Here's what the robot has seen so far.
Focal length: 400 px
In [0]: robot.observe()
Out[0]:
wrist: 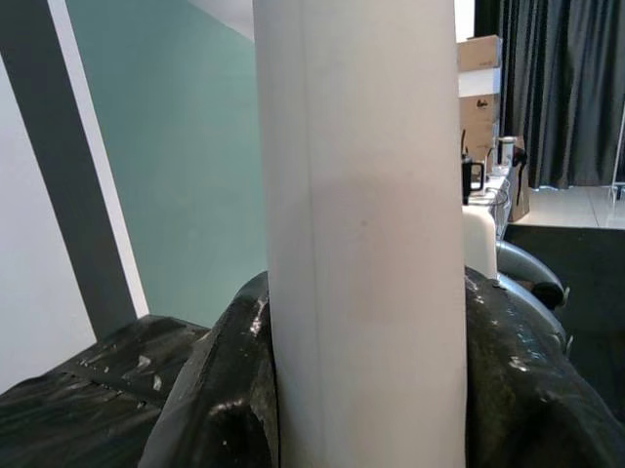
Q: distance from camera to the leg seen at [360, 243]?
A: 5.7 centimetres
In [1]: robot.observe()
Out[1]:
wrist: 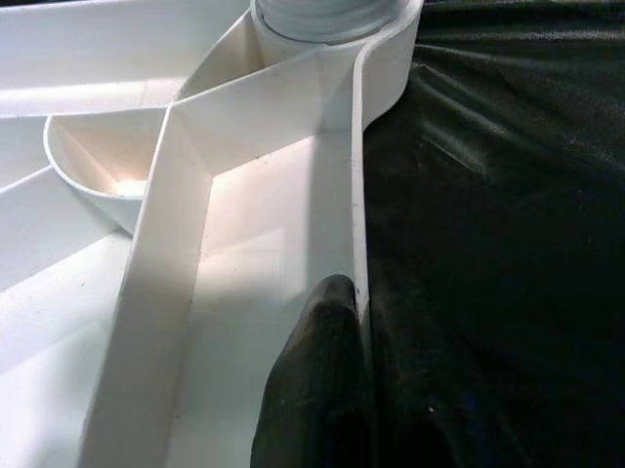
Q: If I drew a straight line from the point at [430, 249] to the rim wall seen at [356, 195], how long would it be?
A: 2.8 centimetres
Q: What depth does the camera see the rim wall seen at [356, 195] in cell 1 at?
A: 10.2 centimetres
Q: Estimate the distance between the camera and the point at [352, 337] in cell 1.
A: 6.5 centimetres
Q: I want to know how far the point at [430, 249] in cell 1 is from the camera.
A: 11.2 centimetres
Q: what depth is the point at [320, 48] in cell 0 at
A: 5.6 centimetres
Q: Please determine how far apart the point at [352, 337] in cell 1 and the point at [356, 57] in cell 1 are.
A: 9.1 centimetres
